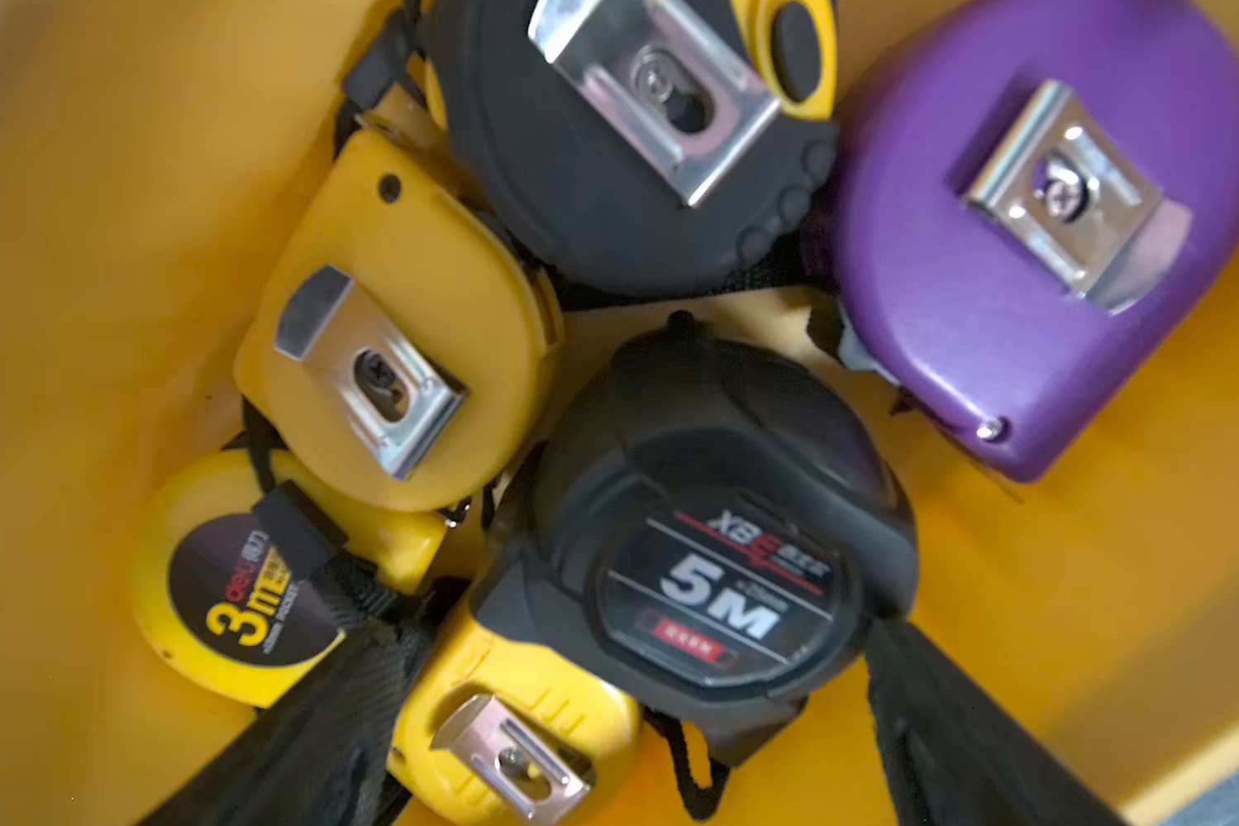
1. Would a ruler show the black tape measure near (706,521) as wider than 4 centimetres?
yep
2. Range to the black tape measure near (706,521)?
8.8 centimetres
